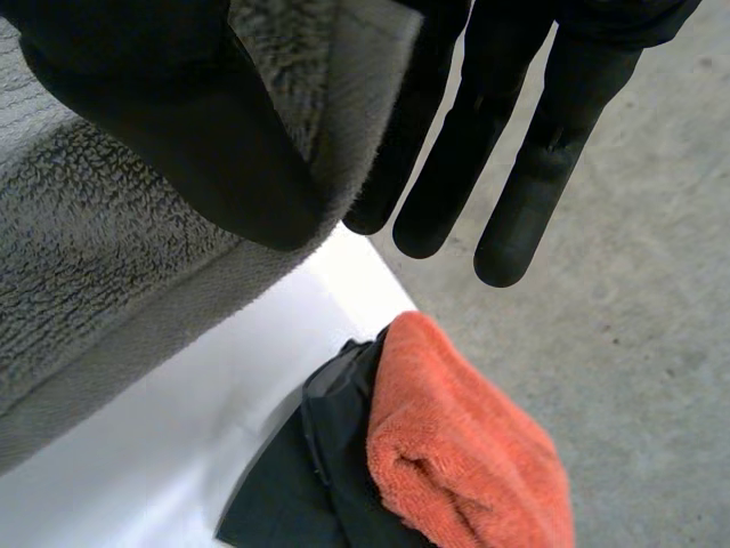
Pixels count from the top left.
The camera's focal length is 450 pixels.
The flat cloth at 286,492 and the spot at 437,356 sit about 14.0cm from each other.
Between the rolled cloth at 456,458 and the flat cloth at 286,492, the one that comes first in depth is the rolled cloth.
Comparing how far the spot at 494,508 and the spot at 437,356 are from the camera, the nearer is the spot at 494,508.
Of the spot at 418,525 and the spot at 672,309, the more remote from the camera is the spot at 672,309.
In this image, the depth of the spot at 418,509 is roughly 22.9cm.
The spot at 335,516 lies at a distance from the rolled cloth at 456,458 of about 10.1cm.
